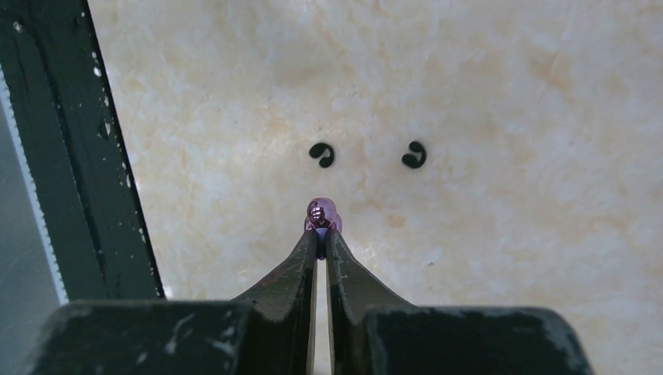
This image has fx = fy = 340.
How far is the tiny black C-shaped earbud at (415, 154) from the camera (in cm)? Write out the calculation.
Physical size ≈ 2.5 cm
Endpoints: (409, 166), (421, 144)
Size in the image = √((421 − 409)² + (166 − 144)²) = 25 px
Distance from the camera = focal length × physical size ÷ size in the image = 340 × 2.5 ÷ 25 = 34.0 cm
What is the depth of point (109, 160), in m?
0.383
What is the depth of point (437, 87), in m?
0.335
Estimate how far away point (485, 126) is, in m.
0.333
